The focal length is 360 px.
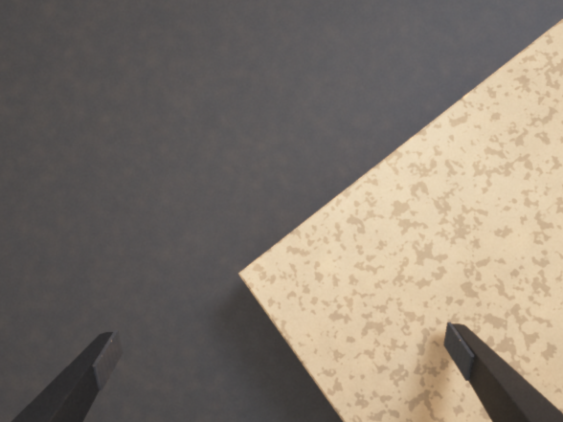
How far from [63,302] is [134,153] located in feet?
0.247

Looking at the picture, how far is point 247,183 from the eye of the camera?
161mm

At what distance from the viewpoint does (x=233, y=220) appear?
160mm

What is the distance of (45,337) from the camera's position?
0.166 metres

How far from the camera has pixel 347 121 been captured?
15.8cm

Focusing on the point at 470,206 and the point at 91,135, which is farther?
the point at 91,135

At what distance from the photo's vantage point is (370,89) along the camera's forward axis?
0.159 meters

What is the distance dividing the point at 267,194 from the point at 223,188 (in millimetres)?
20

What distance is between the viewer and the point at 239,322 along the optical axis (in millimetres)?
153

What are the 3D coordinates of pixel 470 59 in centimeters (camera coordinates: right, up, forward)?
(8.0, 6.4, 15.4)

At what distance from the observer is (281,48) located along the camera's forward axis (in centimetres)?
16.8

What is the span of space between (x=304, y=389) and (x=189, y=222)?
0.277 ft

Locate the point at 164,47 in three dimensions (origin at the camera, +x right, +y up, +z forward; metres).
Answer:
(-0.058, 0.081, 0.178)

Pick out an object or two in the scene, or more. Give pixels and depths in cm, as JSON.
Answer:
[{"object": "box", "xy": [452, 256], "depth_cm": 11.9}]

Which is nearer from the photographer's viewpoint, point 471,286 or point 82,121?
point 471,286

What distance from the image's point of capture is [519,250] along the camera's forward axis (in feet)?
0.380

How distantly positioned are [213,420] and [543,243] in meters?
0.137
